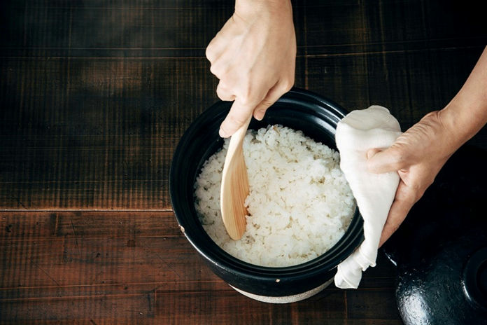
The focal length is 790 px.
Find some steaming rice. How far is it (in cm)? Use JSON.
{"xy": [280, 198], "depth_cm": 97.5}
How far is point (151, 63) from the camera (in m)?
1.15
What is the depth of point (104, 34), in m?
1.17
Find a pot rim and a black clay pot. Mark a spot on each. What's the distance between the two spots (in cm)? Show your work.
Pot rim: at (239, 264), depth ≈ 90.4 cm
Black clay pot: at (215, 257), depth ≈ 90.2 cm
Gap across the image ≈ 2.8 cm
Depth gap = 90.4 - 90.2 = 0.2 cm
Distance = √(gap across the image² + depth gap²) = √(2.8² + 0.2²) = 2.8 cm
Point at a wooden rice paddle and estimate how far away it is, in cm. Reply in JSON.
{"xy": [235, 186], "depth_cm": 94.2}
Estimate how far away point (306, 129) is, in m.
1.02
